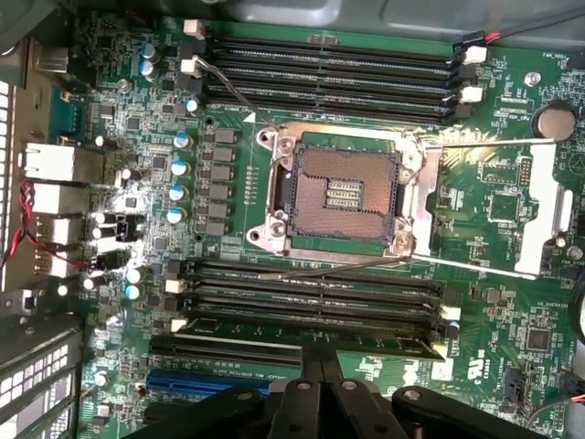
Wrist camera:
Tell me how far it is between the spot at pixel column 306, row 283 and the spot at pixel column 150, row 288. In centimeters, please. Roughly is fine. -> About 9 cm.
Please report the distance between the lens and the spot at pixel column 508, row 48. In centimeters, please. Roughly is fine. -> About 20 cm.
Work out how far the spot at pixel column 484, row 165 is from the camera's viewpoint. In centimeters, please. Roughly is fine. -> About 20 cm.
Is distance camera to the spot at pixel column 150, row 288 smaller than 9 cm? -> No.
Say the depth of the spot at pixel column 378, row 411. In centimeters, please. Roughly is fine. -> About 9 cm.
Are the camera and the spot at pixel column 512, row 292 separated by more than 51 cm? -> No.
